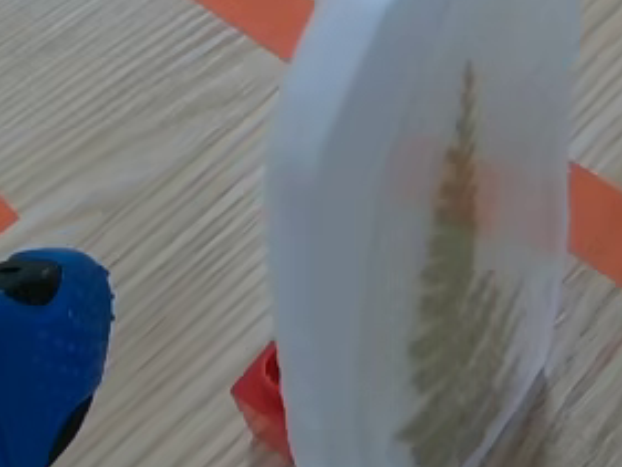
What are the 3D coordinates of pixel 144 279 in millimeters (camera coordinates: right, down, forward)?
(-33, 10, 181)

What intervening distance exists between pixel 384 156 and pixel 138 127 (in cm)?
14.1

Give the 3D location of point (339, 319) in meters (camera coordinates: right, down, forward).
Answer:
(0.003, 0.008, 0.079)

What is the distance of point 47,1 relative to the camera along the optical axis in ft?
0.757

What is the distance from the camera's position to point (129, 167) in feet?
0.649

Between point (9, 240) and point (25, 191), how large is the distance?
1.3cm

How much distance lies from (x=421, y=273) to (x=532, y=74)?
24 millimetres

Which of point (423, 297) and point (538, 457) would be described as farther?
point (538, 457)

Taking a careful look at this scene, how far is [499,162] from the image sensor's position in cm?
9.5

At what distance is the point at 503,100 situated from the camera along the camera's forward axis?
8.8 cm

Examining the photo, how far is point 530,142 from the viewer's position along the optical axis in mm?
100

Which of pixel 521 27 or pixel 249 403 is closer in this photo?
pixel 521 27

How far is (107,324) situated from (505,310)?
0.054m

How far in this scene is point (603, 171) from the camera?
0.606 ft

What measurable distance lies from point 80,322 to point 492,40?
2.35 inches

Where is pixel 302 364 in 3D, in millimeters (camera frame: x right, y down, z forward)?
(-1, 12, 82)

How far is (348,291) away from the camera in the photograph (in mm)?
77

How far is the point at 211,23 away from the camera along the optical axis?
221 mm

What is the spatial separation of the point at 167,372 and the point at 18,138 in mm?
72

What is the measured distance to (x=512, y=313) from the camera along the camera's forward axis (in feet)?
0.412
